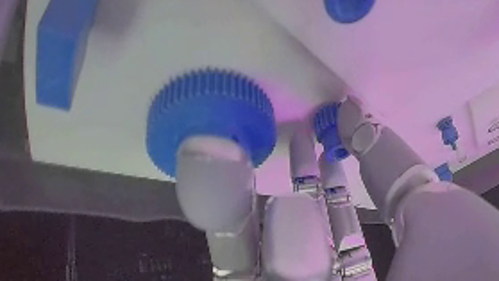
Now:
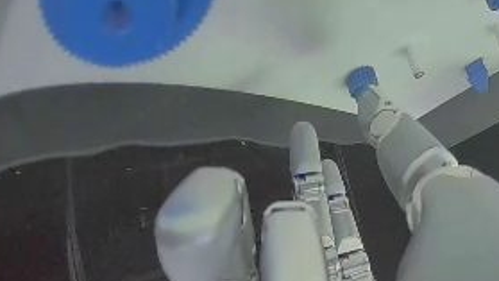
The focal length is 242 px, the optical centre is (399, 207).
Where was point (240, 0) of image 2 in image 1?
[276, 147]
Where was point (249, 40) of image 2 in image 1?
[277, 167]
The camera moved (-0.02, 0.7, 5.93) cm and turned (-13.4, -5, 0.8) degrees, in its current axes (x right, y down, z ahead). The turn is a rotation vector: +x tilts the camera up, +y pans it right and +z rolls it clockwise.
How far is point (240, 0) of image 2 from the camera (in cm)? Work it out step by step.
Match in image 1: (276, 147)
Lens distortion: too large to triangulate
Depth by eye: about 7.0 cm
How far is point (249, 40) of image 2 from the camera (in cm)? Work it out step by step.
Match in image 1: (277, 167)
Lens distortion: too large to triangulate
Depth by eye: about 9.1 cm
